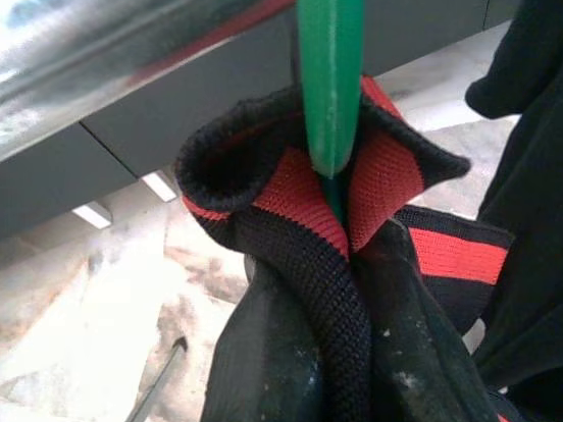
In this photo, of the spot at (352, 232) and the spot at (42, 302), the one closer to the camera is the spot at (352, 232).
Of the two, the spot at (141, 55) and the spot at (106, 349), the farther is the spot at (106, 349).
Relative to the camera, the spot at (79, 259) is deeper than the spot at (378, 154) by 38.7 in.
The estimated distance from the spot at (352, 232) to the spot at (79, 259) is 43.8 in.
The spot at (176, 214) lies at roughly 40.7 in from the camera.
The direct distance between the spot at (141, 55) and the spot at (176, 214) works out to 37.5 in.
